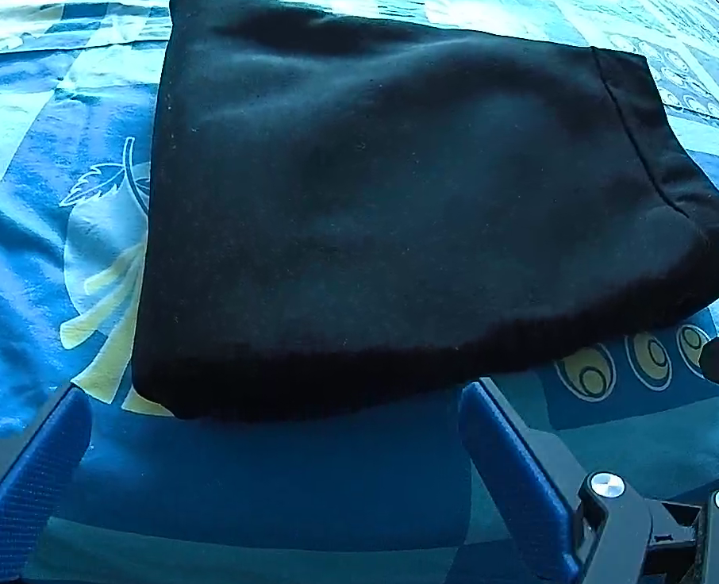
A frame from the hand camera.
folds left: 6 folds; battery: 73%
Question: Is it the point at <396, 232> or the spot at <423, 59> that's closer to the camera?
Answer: point at <396, 232>

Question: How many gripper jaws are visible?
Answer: Two jaws

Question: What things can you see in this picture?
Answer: A folded black cloth item, a patterned sheet under it, and a gripper with blue-lined jaws.

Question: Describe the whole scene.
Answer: A piece of dark fabric, which looks like a folded garment, lies on a sheet with blue, white and yellow patterns. The two jaws of a gripper reach in from the bottom of the view, one on the left and one on the right. The jaws are open and nothing is held between them.

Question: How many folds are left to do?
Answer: There are 6 folds left to do.

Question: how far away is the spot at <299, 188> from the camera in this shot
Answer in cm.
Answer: 16.7

